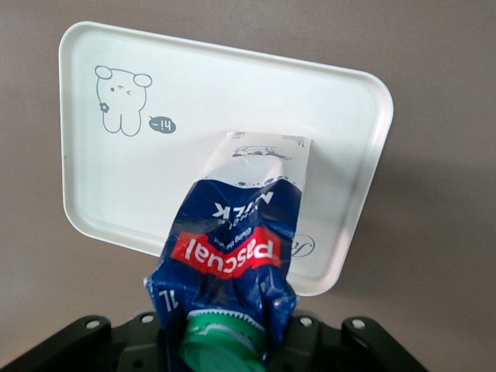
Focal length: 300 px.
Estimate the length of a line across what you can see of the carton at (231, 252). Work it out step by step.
Physical size: about 4.9 cm
Edges: (163, 247), (291, 258)
Apparent size = sqrt((291 - 163)^2 + (258 - 247)^2) = 128 px
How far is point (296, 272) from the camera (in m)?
0.316
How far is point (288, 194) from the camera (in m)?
0.145
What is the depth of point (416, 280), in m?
0.294
